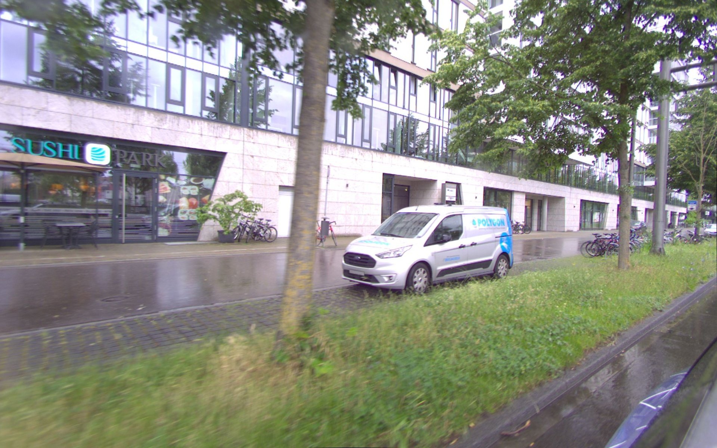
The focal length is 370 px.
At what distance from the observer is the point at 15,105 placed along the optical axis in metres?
11.6

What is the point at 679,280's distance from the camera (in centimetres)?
794

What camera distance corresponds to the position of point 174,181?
14.8 m

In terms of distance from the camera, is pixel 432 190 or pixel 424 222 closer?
pixel 424 222

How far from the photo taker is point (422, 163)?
24.1 m

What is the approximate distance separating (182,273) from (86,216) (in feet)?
22.7

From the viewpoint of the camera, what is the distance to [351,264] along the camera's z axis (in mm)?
7323

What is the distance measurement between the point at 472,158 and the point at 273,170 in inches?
383

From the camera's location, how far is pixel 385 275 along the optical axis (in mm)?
6837

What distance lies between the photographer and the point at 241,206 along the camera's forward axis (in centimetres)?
1469

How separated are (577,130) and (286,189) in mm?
12282

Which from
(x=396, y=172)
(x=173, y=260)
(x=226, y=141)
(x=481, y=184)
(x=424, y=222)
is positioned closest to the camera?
(x=424, y=222)

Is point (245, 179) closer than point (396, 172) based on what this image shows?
Yes

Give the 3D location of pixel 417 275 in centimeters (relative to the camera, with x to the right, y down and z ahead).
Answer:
(121, 101, 702)

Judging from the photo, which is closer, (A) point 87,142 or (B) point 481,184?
(A) point 87,142

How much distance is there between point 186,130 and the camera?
48.7 feet

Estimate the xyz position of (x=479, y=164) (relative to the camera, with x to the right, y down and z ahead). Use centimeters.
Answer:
(412, -173, 1213)

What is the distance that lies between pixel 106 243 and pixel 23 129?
4236 mm

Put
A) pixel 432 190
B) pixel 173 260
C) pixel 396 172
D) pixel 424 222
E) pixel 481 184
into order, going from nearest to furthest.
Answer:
pixel 424 222, pixel 173 260, pixel 396 172, pixel 432 190, pixel 481 184

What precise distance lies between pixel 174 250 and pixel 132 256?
1685 millimetres

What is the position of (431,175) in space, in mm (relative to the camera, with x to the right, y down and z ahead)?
(5158, -2831, 24689)

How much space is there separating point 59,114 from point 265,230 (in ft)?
26.0

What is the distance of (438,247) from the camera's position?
739cm
